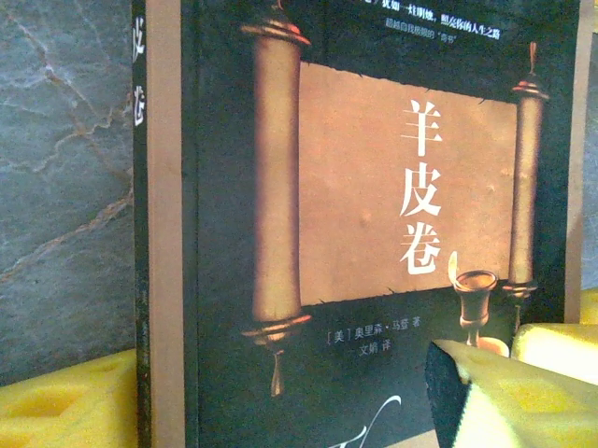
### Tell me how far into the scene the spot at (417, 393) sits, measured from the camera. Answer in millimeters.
approx. 106 millimeters

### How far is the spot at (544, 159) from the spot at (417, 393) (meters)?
approx. 0.09 meters

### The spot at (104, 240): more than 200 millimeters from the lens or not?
no

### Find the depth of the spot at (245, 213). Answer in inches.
approx. 3 inches

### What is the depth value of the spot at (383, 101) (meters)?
approx. 0.10 meters

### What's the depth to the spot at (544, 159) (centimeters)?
approx. 13 centimeters

